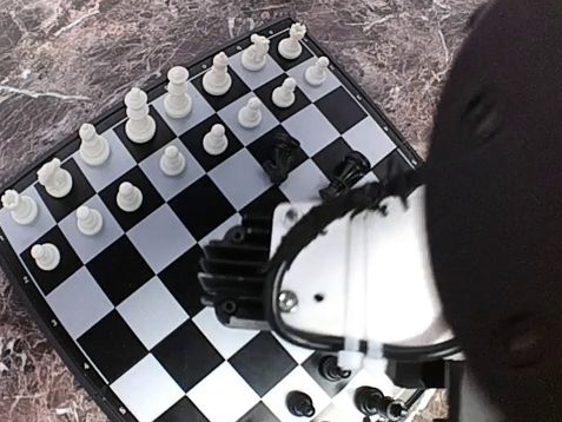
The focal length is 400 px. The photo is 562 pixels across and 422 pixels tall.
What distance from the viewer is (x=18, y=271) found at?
0.208m

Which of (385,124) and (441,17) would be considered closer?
(385,124)

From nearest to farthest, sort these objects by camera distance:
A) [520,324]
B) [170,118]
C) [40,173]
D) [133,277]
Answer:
[520,324] < [40,173] < [133,277] < [170,118]

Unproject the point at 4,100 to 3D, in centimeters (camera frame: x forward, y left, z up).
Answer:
(24.9, 20.9, 8.5)

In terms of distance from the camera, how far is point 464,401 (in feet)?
0.364

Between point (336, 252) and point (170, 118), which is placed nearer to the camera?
point (336, 252)

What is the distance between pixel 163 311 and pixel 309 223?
143 millimetres

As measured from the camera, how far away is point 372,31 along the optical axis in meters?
0.346

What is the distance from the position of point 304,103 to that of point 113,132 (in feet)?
0.439

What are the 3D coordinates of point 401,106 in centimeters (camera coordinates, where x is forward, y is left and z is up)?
(32.7, -10.2, 8.9)

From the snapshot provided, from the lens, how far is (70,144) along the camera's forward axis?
0.776 feet

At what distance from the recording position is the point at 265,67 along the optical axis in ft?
0.937

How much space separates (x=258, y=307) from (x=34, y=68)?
0.893ft

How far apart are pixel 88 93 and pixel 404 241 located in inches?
9.94

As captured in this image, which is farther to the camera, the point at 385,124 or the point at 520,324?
the point at 385,124

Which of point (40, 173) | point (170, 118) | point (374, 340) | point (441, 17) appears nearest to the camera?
point (374, 340)

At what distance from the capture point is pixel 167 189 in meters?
0.244

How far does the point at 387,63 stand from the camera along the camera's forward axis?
33.8 cm

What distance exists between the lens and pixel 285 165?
25.8cm

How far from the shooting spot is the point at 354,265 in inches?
4.36

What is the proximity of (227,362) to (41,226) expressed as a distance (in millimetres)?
140

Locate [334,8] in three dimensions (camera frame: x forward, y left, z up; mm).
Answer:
(343, -48, 188)

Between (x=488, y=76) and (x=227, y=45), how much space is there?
26.8cm
